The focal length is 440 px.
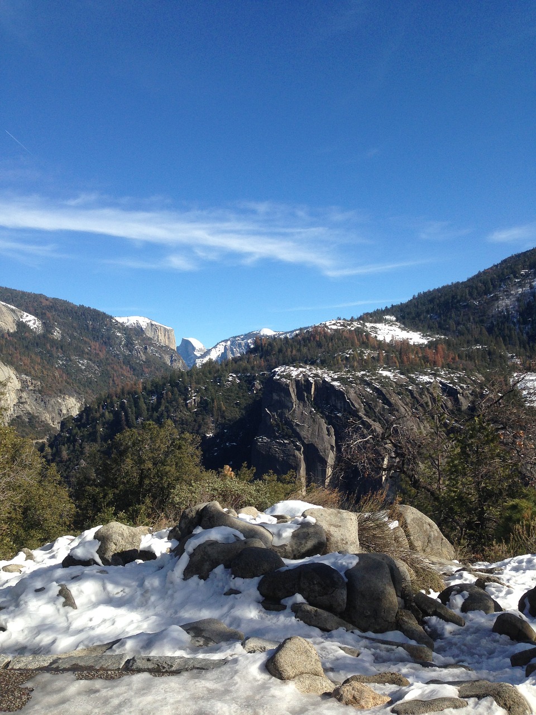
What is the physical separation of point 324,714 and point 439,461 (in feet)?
36.3

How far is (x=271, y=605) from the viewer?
593 cm

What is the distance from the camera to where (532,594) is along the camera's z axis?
6.12m

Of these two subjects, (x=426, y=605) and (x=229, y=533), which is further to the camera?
(x=229, y=533)

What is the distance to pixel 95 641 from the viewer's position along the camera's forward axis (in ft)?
18.1

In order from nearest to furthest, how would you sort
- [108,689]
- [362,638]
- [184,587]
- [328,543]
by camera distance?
[108,689], [362,638], [184,587], [328,543]

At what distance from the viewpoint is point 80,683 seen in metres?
3.86

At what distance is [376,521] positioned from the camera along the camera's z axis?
916cm

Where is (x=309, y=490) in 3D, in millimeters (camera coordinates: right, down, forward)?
(1501, 4871, 16234)

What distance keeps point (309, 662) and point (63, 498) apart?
78.8 feet

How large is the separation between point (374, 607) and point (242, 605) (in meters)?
1.76

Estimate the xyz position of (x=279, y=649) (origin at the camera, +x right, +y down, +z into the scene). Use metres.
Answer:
(0.11, 2.77, 4.22)

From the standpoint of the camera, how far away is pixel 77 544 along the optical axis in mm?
8852

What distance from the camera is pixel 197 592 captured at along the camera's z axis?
21.3ft

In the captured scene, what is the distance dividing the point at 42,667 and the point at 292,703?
2617 millimetres

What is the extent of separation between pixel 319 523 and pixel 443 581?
88.1 inches

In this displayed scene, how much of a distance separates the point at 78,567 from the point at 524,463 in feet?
37.6

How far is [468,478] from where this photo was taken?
1248 cm

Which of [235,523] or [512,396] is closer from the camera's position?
[235,523]

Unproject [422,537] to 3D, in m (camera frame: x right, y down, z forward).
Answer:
(3.38, 3.92, 9.67)

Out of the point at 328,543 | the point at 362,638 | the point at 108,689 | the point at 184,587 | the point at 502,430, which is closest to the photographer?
the point at 108,689

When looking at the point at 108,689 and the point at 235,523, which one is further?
the point at 235,523

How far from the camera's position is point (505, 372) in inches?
581
